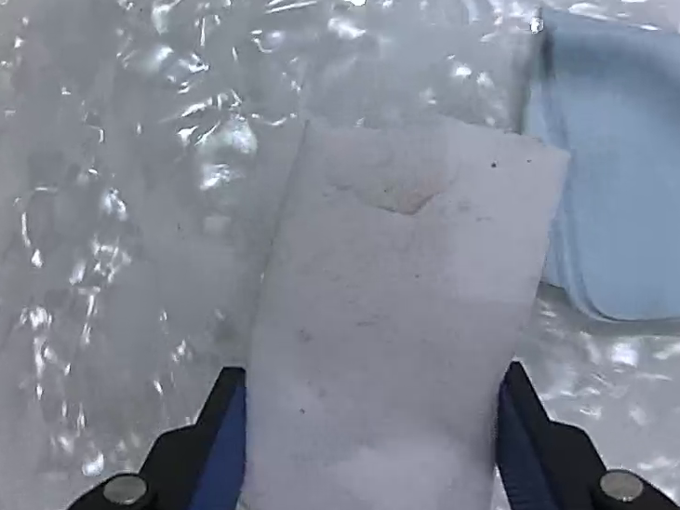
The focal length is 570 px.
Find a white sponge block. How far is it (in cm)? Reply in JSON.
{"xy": [406, 259], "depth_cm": 9.8}
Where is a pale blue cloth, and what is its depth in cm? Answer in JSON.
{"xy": [660, 230], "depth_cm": 13.5}
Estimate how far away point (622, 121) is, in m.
0.141
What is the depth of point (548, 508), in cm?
7.5
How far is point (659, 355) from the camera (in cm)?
13.3
